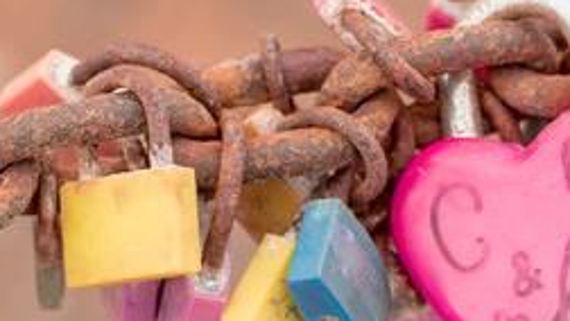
From the image, the width of the yellow padlock at x=132, y=215 is estimated at 3 cm.
